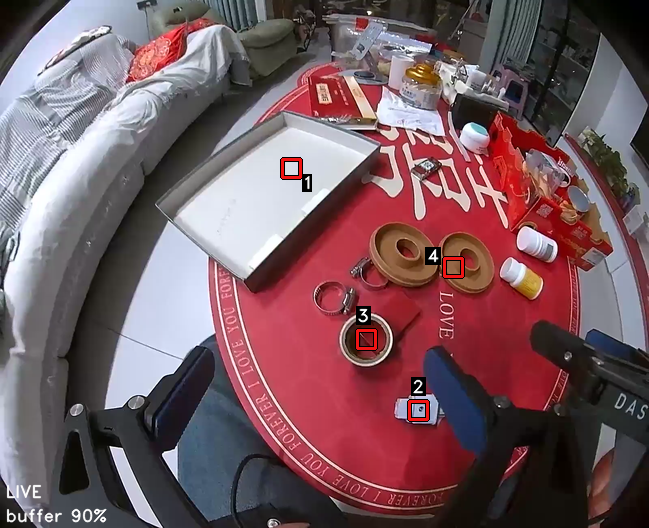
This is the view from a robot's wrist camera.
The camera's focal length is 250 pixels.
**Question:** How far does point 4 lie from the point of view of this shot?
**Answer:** About 278 mm

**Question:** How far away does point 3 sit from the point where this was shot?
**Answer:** About 239 mm

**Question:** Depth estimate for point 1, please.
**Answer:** About 355 mm

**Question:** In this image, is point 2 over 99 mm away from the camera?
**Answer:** Yep

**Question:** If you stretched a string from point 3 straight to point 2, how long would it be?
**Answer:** About 90 mm

